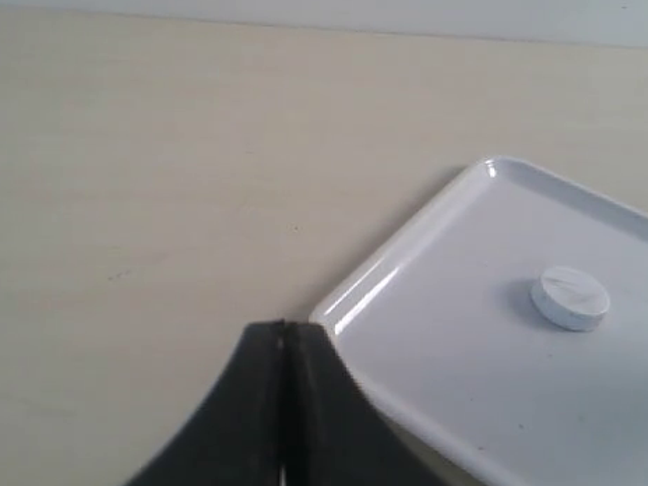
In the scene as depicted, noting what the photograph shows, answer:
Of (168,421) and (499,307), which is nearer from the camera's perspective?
(168,421)

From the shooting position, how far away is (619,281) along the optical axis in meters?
0.438

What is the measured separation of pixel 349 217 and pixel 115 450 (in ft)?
0.695

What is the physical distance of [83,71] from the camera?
21.37 inches

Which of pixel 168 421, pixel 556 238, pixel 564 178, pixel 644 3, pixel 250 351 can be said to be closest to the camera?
pixel 250 351

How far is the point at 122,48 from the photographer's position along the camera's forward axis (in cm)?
58.5

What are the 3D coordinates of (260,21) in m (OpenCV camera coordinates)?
(-0.063, -0.219, 0.665)

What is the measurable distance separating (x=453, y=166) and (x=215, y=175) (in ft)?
0.584

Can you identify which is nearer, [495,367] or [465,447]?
[465,447]

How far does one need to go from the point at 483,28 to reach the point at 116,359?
21.39 inches

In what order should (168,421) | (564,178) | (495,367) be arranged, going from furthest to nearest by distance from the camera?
(564,178), (495,367), (168,421)

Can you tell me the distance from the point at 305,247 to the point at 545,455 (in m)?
0.169

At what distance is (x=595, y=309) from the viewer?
1.302 ft

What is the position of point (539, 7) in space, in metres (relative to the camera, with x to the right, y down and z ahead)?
(0.221, -0.242, 0.710)

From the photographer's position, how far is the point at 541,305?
1.323 ft

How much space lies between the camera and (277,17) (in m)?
0.665

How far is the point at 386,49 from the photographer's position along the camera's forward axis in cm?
66.3

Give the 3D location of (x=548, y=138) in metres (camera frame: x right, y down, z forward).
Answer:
(0.182, -0.085, 0.568)

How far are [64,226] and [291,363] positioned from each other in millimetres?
335

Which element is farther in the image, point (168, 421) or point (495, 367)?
point (495, 367)

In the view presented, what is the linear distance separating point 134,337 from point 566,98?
1.507 feet

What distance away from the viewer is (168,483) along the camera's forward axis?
72mm

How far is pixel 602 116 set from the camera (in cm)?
61.3
